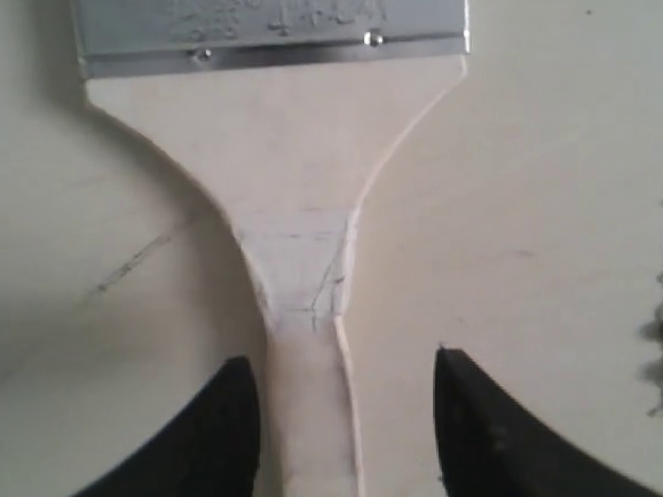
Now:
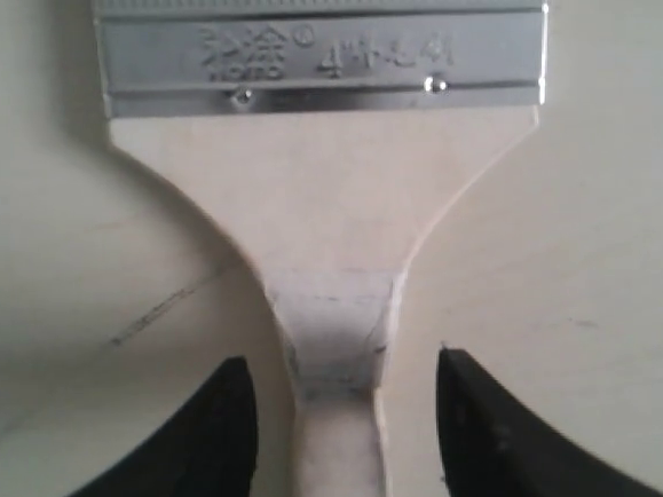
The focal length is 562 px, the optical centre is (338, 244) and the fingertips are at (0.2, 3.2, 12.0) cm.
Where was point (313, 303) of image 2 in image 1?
[277, 240]
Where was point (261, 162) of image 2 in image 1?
[223, 114]
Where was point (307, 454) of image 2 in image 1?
[279, 377]
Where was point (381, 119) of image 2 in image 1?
[328, 72]
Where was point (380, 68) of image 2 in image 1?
[324, 25]
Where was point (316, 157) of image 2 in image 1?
[272, 108]
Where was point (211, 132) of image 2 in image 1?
[177, 89]
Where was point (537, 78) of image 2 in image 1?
[462, 30]
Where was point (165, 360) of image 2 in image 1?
[147, 303]
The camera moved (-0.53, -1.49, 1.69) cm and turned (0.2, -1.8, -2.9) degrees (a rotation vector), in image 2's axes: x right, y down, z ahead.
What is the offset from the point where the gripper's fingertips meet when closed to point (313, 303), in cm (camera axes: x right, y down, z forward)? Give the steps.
Match in image 1: (277, 240)
Lens distortion: small
Without the rotation = (277, 240) rotated by (-0.2, 1.8, 2.9) degrees = (295, 239)
Shift in y = 239 − 303 = -64 px
Pixels from centre = 239 − 244 = -5 px
Depth = (focal length × move down − pixels from centre × move ahead) ÷ shift = (562 × (-1.49) − (-5) × 1.69) ÷ (-64) = (-837.38 − (-8.45)) ÷ (-64) = -828.93 ÷ (-64) = 13.0 cm
Right of the camera = (x − centre x) × depth ÷ focal length = (313 − 338) × 13.0 ÷ 562 = -0.6 cm
Down from the camera = (y − centre y) × depth ÷ focal length = (303 − 244) × 13.0 ÷ 562 = 1.4 cm
From the fingertips = (right, down, depth) − fingertips = (-0.6, 1.4, 13.0) − (0.2, 3.2, 12.0) = (-0.8, -1.8, 1.0) cm
Would closing now pinch that exact spot? no
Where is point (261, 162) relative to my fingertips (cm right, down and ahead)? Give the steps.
Match in image 1: (223, 114)
Lens distortion: small
Without the rotation = (223, 114) rotated by (-0.2, 1.8, 2.9) degrees = (248, 112)
Shift in y = 112 − 162 = -50 px
Pixels from centre = 112 − 244 = -132 px
Depth = (focal length × move down − pixels from centre × move ahead) ÷ shift = (562 × (-1.49) − (-132) × 1.69) ÷ (-50) = (-837.38 − (-223.08)) ÷ (-50) = -614.3 ÷ (-50) = 12.3 cm
Right of the camera = (x − centre x) × depth ÷ focal length = (261 − 338) × 12.3 ÷ 562 = -1.7 cm
Down from the camera = (y − centre y) × depth ÷ focal length = (162 − 244) × 12.3 ÷ 562 = -1.8 cm
From the fingertips = (right, down, depth) − fingertips = (-1.7, -1.8, 12.3) − (0.2, 3.2, 12.0) = (-1.9, -5.0, 0.3) cm
Would closing now pinch that exact spot? no
